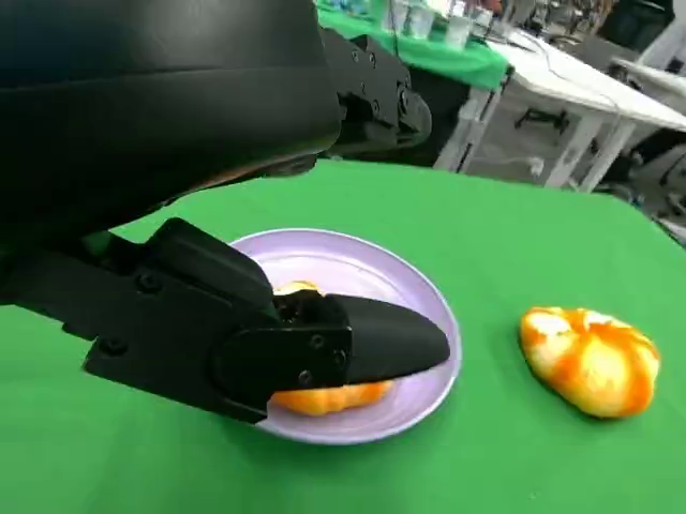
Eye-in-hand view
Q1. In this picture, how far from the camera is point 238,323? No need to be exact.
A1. 0.09 meters

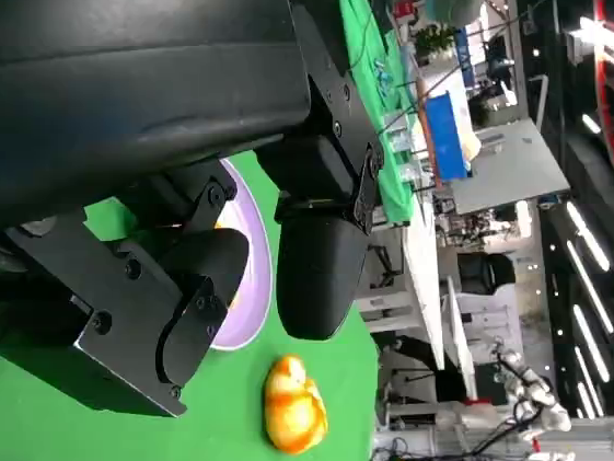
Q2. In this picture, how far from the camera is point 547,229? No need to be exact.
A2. 5.00 meters

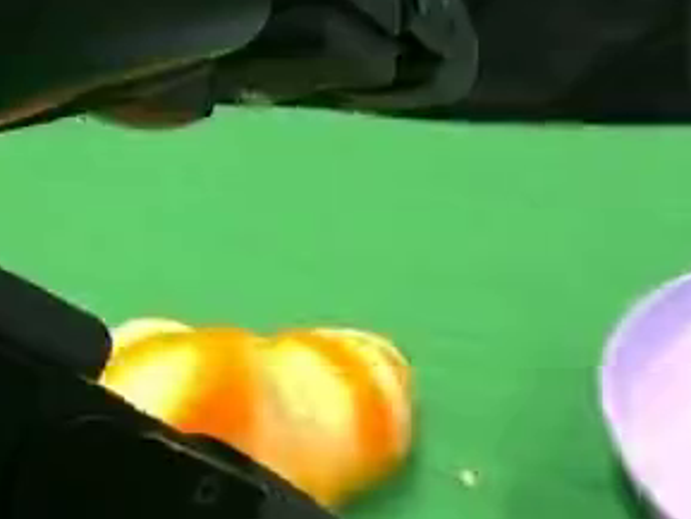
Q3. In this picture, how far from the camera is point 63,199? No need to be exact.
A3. 0.47 meters

